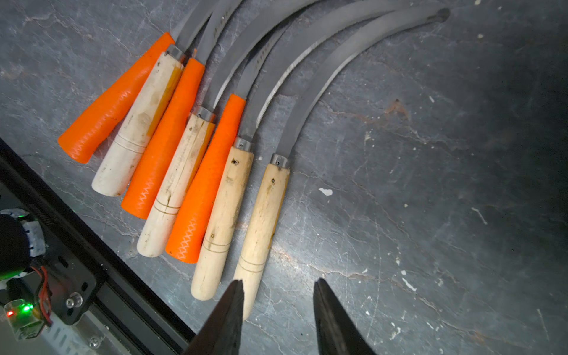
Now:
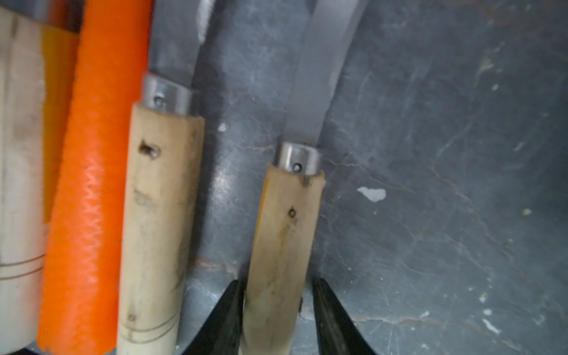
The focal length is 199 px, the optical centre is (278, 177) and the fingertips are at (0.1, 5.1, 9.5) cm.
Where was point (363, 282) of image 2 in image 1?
[325, 244]
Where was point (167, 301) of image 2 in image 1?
[227, 232]
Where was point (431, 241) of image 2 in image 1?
[359, 220]
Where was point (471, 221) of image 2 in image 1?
[378, 209]
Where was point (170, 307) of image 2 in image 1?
[228, 237]
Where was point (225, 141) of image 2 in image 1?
[260, 164]
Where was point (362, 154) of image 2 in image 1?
[319, 172]
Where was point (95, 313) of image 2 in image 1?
[194, 236]
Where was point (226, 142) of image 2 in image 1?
[260, 164]
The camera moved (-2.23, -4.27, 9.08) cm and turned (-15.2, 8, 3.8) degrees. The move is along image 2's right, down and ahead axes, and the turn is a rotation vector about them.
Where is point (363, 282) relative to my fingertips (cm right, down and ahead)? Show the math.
Same point in image 1: (325, 244)
Lens distortion: small
With the camera's turn undone = (325, 244) rotated by (15.2, -8, -3.8) degrees = (297, 186)
Parallax in y = 186 - 282 = -96 px
Pixels from centre = 186 - 177 = 9 px
Depth = (focal length * move down - pixels from centre * move ahead) / parallax = (199 * (-4.27) - 9 * 9.08) / (-96) = (-849.73 - 81.72) / (-96) = -931.45 / (-96) = 9.7 cm
Right of the camera ~ 4.1 cm
Down from the camera ~ 4.8 cm
From the fingertips = (right, down, depth) - fingertips = (4.1, 4.8, 9.7) - (0.1, 5.1, 9.5) = (4.0, -0.3, 0.2) cm
Between the fingers? maybe
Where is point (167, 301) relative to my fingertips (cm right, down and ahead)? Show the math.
Same point in image 1: (227, 232)
Lens distortion: small
With the camera's turn undone = (227, 232) rotated by (15.2, -8, -3.8) degrees = (201, 183)
Parallax in y = 183 - 301 = -118 px
Pixels from centre = 183 - 177 = 6 px
Depth = (focal length * move down - pixels from centre * move ahead) / parallax = (199 * (-4.27) - 6 * 9.08) / (-118) = (-849.73 - 54.48) / (-118) = -904.21 / (-118) = 7.7 cm
Right of the camera ~ -4.3 cm
Down from the camera ~ 4.5 cm
From the fingertips = (right, down, depth) - fingertips = (-4.3, 4.5, 7.7) - (0.1, 5.1, 9.5) = (-4.4, -0.6, -1.8) cm
Between the fingers? maybe
